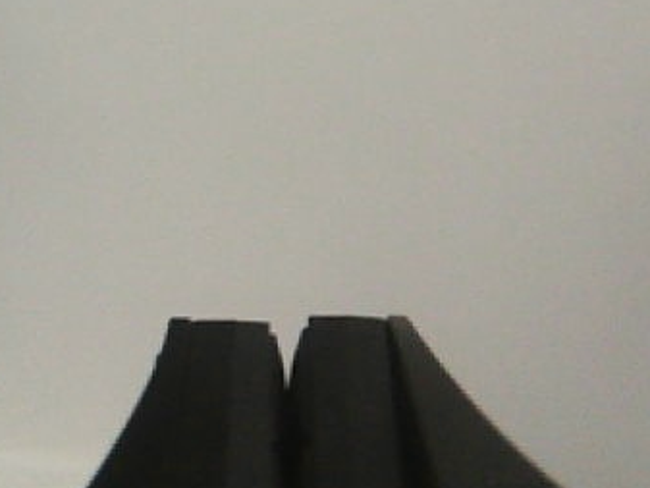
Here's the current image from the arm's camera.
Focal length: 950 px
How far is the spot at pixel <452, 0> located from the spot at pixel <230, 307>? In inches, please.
I'd say 12.6 inches.
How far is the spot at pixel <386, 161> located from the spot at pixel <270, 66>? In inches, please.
I'd say 5.0 inches.
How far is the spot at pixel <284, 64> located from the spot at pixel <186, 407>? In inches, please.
I'd say 28.8 inches.
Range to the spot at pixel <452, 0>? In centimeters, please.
Close to 79.1 centimeters.
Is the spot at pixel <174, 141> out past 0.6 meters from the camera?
yes
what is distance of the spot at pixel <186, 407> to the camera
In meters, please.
I'd estimate 0.094 meters.
